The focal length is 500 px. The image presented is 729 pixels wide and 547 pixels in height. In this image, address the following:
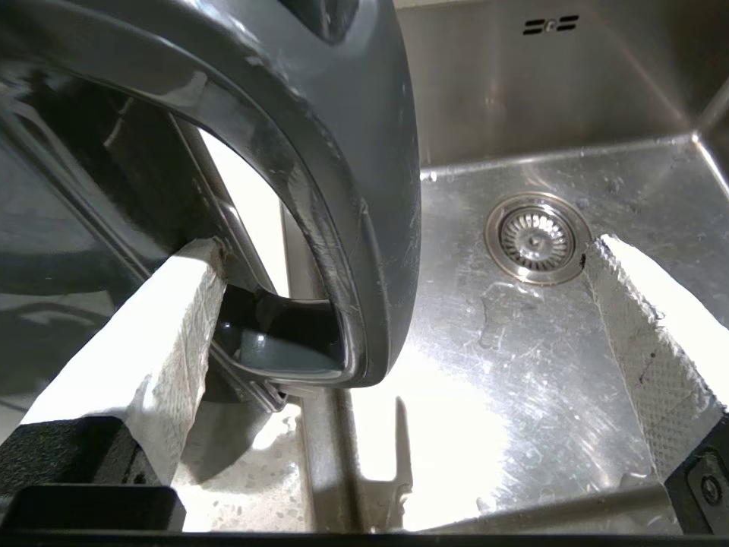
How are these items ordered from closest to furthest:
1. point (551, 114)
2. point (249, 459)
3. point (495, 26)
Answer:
point (249, 459) < point (495, 26) < point (551, 114)

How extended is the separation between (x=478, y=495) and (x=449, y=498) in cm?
2.6

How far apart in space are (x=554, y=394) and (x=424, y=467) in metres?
0.146

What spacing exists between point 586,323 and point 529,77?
25.4 cm

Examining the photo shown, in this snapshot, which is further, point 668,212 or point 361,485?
point 668,212

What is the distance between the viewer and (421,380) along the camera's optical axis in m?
0.485

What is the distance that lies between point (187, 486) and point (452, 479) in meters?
0.286

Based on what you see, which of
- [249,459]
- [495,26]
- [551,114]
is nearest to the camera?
[249,459]

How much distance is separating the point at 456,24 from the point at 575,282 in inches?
11.22

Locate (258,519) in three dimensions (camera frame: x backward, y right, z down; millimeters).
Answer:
(-225, -49, 114)

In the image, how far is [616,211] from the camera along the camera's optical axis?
56.0 cm

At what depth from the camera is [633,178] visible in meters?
0.578

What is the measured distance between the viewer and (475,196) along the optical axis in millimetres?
568

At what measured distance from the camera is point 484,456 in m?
0.456

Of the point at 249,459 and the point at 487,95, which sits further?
the point at 487,95

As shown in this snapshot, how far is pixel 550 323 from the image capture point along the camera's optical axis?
0.508m

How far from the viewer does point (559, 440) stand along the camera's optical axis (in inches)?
18.13

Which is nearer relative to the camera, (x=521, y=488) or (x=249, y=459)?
(x=249, y=459)

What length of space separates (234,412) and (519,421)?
320 mm

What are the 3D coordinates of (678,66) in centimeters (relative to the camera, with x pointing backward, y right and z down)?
(-49.8, 31.8, -20.9)

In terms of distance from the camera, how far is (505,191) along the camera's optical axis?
572mm

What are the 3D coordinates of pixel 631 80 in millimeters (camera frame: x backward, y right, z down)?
(-504, 273, -198)

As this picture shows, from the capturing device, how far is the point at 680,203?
1.842ft
